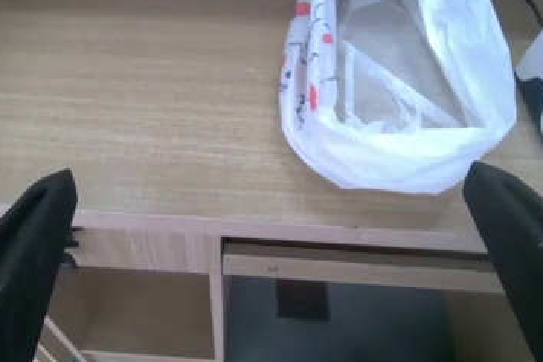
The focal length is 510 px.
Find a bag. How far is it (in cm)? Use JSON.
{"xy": [395, 83], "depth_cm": 49.9}
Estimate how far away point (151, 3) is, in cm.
57.7
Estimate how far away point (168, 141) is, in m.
0.465
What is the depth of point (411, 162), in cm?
37.0
